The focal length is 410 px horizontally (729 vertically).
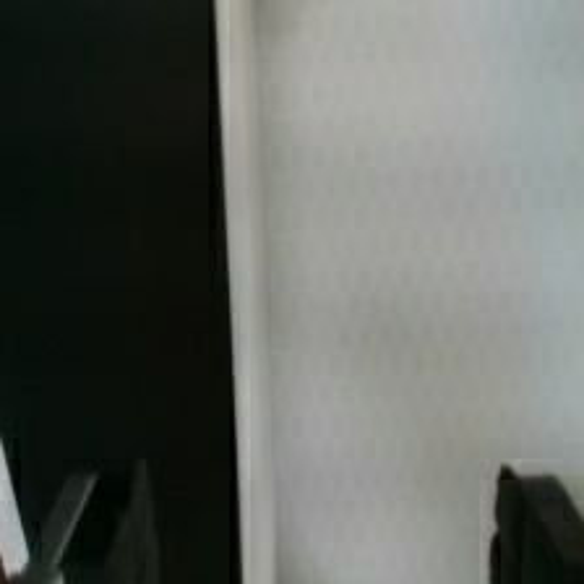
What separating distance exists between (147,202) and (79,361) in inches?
1.67

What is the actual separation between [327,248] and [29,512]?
126 mm

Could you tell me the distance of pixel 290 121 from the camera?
13.8 centimetres

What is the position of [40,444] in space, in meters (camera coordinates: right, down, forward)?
(-0.095, 0.033, 0.154)

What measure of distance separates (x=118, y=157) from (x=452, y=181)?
0.371ft

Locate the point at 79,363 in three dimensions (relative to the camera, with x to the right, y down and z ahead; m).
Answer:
(-0.079, 0.016, 0.151)

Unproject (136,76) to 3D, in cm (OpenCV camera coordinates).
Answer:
(-5.4, -4.0, 13.9)

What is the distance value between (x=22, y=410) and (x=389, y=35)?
151mm

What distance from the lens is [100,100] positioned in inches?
5.53

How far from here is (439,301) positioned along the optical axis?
0.14 meters

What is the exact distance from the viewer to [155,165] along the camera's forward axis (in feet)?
0.47

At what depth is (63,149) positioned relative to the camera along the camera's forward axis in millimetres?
143

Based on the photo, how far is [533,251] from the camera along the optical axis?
0.453 feet

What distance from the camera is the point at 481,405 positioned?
144mm

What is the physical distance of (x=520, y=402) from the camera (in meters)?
0.14

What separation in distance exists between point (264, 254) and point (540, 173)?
0.09 m

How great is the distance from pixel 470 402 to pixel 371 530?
44mm

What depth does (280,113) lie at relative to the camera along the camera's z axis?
0.452ft
